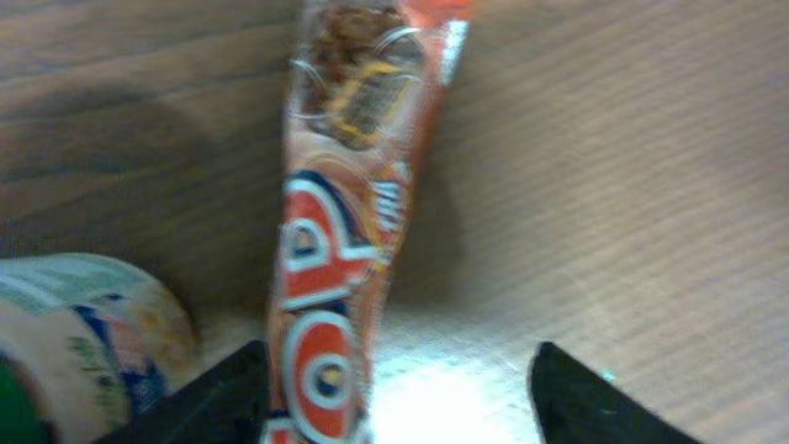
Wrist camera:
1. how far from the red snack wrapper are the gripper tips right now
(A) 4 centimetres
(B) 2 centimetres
A
